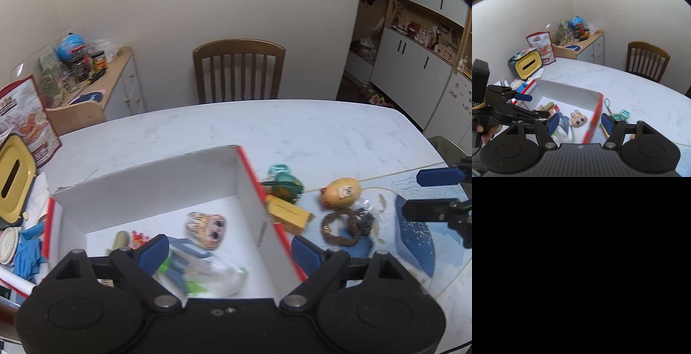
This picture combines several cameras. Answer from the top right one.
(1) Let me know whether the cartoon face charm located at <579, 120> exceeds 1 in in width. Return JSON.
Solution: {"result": true}
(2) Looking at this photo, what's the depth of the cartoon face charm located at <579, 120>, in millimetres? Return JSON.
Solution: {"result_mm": 330}
